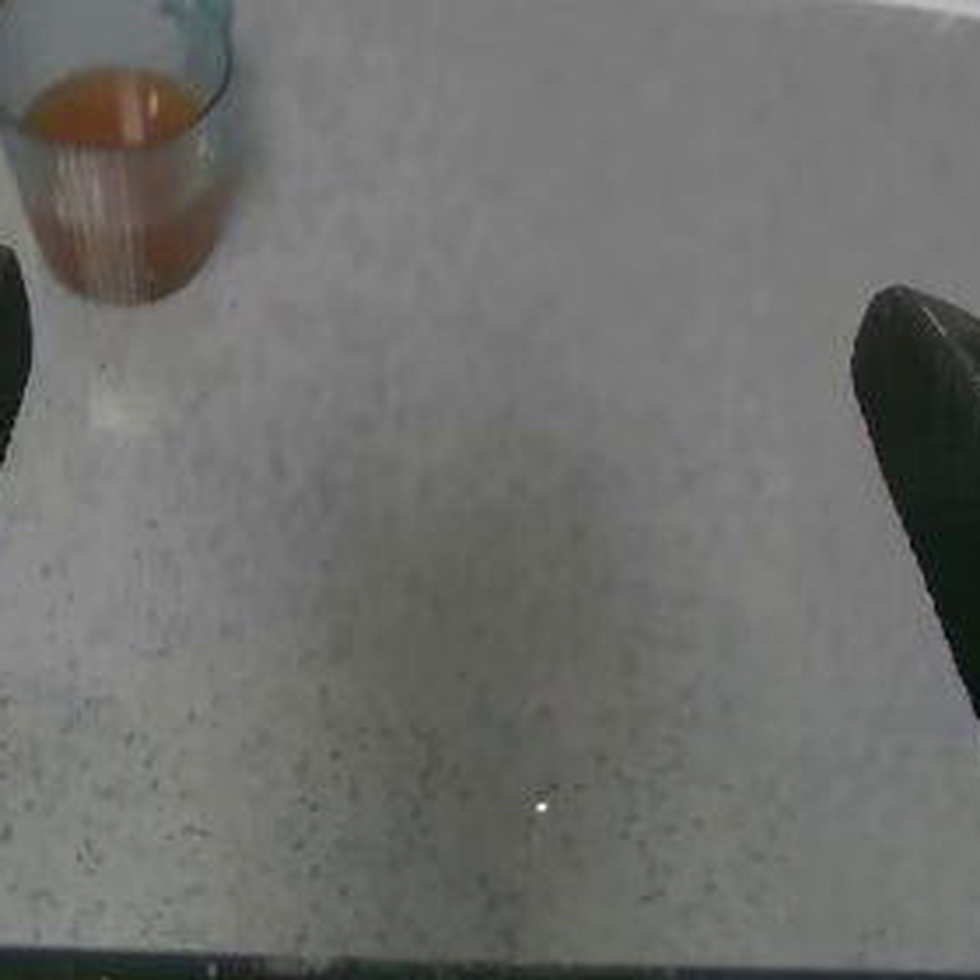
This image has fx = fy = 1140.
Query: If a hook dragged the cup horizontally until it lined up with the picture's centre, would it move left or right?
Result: Right.
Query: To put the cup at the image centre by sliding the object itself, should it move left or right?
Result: Right.
